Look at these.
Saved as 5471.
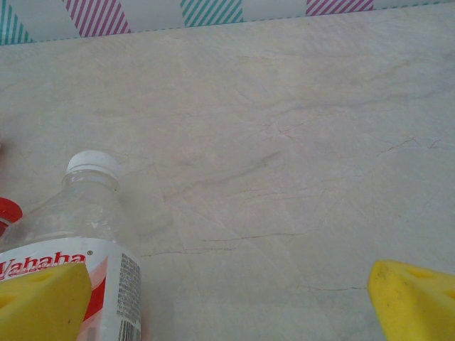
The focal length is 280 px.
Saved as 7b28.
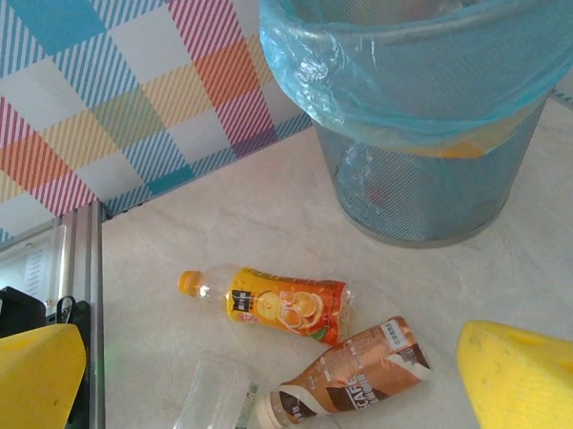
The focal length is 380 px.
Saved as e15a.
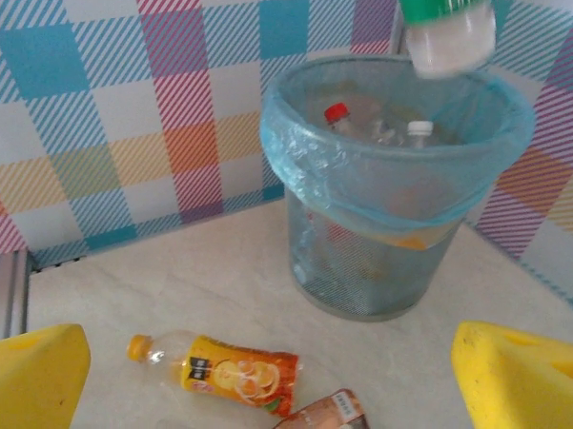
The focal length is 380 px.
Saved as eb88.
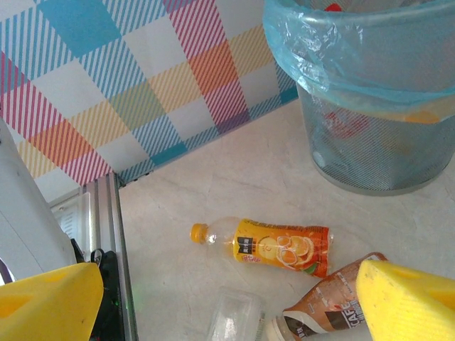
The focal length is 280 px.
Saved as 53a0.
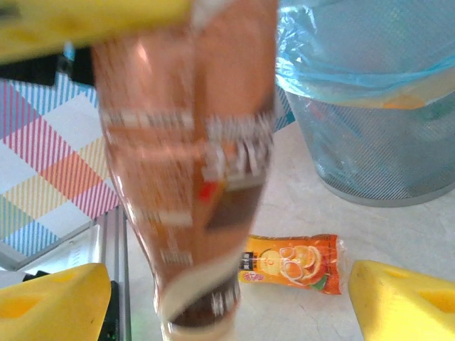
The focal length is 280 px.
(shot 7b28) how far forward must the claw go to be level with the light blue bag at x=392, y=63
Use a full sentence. Ignoring sideways offset, the light blue bag at x=392, y=63 is ahead of the fingertips along the approach axis by 19.3 cm.
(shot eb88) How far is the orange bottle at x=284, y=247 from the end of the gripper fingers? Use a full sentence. Measured from the fingertips, the orange bottle at x=284, y=247 is 28.2 cm away.
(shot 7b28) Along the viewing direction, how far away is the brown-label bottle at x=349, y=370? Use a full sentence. From where the picture was taken, the brown-label bottle at x=349, y=370 is about 32.7 cm away.
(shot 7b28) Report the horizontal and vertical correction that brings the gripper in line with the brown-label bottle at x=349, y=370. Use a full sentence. To face the brown-label bottle at x=349, y=370 head-on, the hand should translate 7.3 cm right and 20.5 cm down.
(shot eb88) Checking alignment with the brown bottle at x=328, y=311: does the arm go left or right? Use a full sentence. Relative to the end effector, the brown bottle at x=328, y=311 falls on the right.
